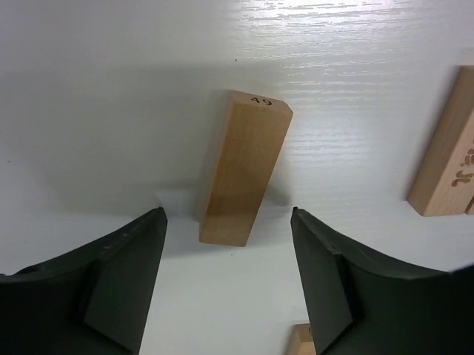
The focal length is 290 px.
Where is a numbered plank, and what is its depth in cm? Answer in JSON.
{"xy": [259, 118], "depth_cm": 11.4}
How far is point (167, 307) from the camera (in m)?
0.20
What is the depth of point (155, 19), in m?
0.10
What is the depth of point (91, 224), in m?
0.15
